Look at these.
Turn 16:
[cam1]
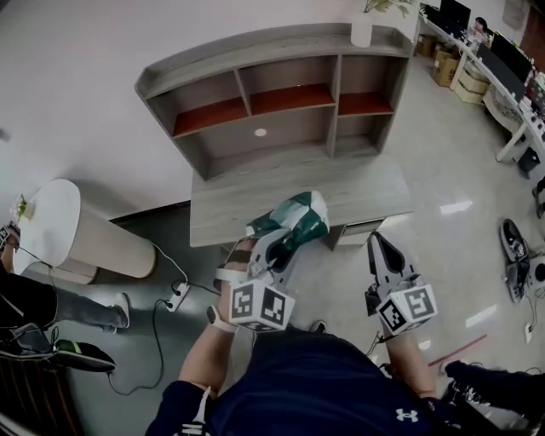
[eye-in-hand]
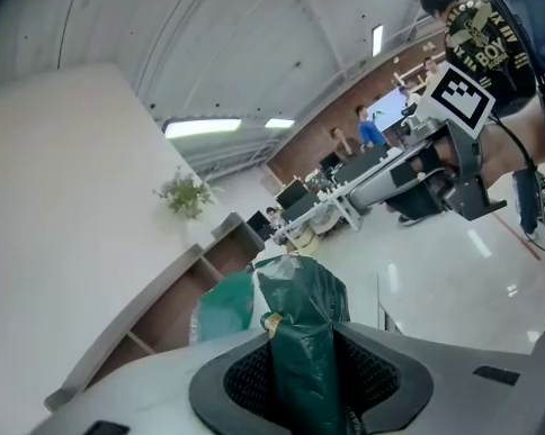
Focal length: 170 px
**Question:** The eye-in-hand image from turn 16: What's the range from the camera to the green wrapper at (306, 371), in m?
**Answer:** The distance between the camera and the green wrapper at (306, 371) comes out to 0.06 metres.

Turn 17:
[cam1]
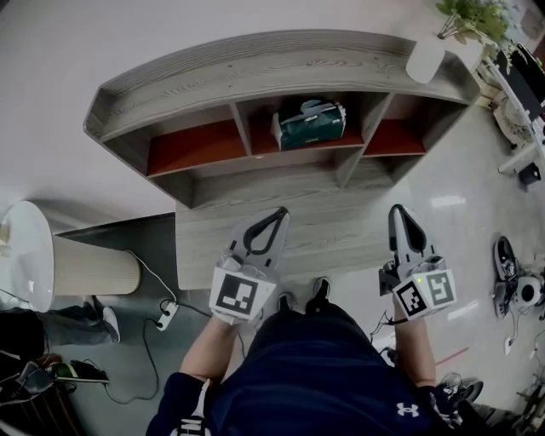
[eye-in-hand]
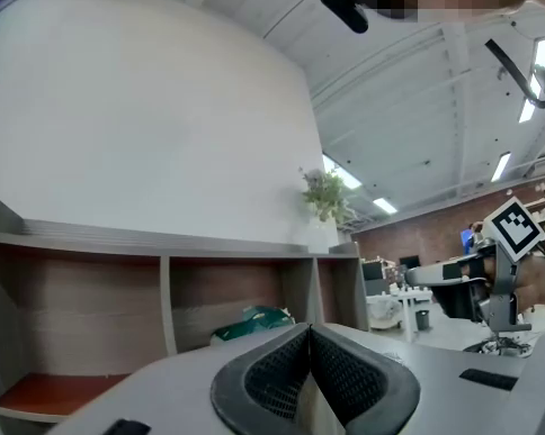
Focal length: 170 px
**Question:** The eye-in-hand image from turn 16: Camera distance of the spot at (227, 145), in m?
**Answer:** The scene depth at the spot at (227, 145) is 3.95 metres.

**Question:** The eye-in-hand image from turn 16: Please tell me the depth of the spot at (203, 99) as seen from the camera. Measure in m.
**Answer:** The camera is separated from the spot at (203, 99) by 2.12 metres.

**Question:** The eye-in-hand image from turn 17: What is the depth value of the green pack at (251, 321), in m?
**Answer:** The camera sees the green pack at (251, 321) at a depth of 0.27 metres.

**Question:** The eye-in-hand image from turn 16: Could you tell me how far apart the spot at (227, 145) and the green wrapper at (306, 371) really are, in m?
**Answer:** The spot at (227, 145) and the green wrapper at (306, 371) are 4.40 metres apart.

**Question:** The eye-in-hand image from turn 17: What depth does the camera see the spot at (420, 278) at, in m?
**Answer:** In camera coordinates, the spot at (420, 278) has a depth of 0.16 metres.

